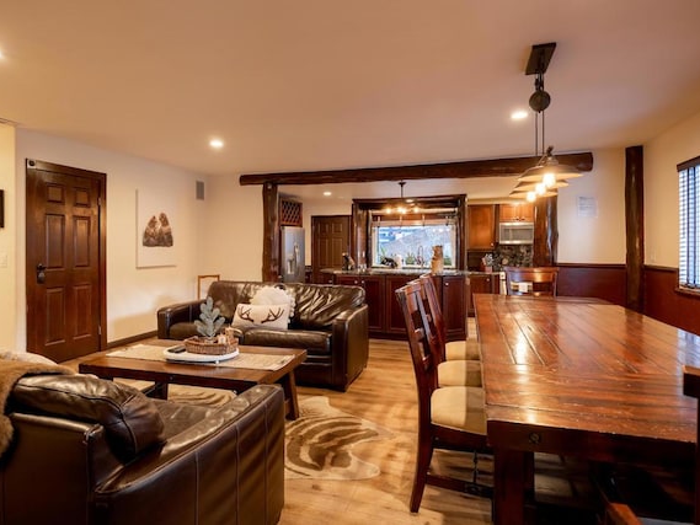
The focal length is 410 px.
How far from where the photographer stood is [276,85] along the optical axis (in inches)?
114

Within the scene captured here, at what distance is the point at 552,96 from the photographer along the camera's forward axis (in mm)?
3115

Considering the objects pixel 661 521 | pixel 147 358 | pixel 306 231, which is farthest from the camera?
pixel 306 231

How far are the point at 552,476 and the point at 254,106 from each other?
3.26m

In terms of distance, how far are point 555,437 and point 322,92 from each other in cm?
275

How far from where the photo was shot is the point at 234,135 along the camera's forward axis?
4176 millimetres

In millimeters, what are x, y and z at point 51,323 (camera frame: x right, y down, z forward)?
(-3098, 636, 4149)

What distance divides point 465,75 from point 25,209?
4.15 metres

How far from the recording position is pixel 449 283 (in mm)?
5273

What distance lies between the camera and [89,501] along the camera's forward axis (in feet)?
3.26

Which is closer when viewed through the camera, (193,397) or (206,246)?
(193,397)

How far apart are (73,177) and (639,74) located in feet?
17.0

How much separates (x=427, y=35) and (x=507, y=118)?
5.53 ft

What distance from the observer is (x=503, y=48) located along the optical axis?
2374 millimetres

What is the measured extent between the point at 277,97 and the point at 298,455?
253 cm

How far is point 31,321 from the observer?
3934 mm

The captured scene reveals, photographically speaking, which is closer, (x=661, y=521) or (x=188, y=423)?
(x=661, y=521)

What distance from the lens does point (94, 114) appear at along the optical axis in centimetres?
349

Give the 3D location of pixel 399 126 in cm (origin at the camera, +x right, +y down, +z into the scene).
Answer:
(46, -129, 384)

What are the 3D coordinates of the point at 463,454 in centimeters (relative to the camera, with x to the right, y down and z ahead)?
(67, 114, 243)

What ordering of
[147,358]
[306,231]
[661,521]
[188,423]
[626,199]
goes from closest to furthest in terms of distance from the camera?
[661,521] < [188,423] < [147,358] < [626,199] < [306,231]

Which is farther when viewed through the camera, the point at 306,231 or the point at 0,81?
the point at 306,231

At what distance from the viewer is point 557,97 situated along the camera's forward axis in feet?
10.3
